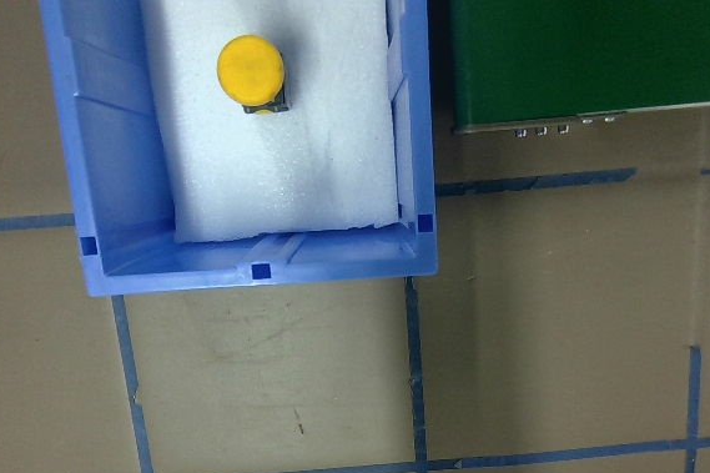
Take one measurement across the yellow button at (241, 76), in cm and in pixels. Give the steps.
Real span ≈ 3.9 cm
Edge pixels: (218, 80), (285, 70)
Apparent span = sqrt((285 - 218)^2 + (80 - 70)^2) = 68 px
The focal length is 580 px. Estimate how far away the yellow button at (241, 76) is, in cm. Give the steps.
Distance from the camera = focal length * real span / apparent span = 580 * 3.9 / 68 = 33.3 cm
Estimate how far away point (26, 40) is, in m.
0.428
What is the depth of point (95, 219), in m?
0.321
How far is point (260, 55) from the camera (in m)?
0.331
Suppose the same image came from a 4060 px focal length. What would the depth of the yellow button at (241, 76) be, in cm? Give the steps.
Distance from the camera = focal length * real span / apparent span = 4060 * 3.9 / 68 = 232.9 cm
